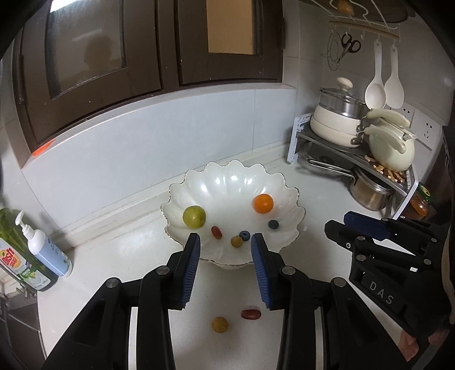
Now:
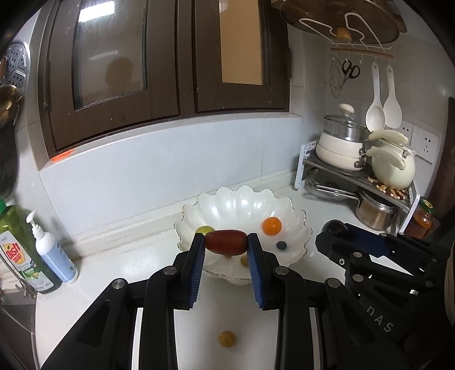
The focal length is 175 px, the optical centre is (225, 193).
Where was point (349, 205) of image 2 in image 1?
[344, 181]
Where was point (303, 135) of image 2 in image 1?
[297, 107]
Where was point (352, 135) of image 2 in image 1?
[350, 110]
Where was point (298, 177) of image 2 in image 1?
[291, 150]
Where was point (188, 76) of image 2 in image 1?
[171, 48]
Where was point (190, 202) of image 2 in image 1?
[178, 180]
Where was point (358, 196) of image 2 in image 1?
[353, 174]
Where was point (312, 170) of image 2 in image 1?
[305, 143]
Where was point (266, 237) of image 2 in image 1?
[257, 215]
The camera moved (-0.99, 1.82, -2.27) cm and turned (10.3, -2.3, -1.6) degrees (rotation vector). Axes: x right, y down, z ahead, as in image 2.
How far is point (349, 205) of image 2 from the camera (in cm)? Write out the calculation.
Match in image 1: (344, 181)
Lens distortion: too large to triangulate
Depth: about 49.2 cm
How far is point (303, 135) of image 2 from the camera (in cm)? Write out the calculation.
Match in image 1: (297, 107)
Lens distortion: too large to triangulate
Depth: about 56.4 cm
